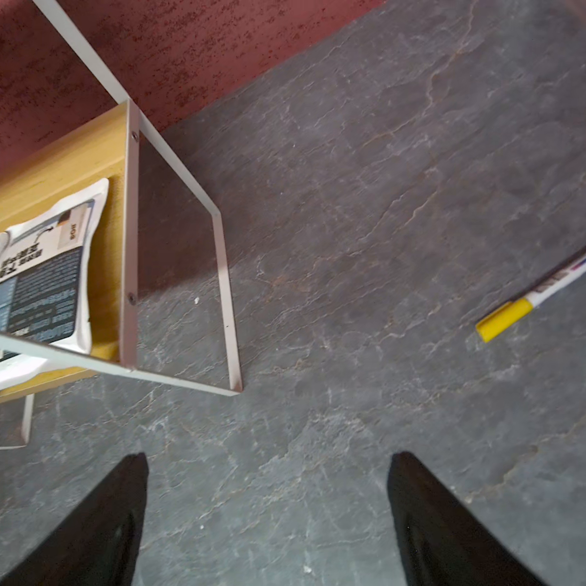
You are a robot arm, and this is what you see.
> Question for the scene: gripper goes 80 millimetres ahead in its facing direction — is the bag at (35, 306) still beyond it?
yes
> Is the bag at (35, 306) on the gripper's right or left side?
left
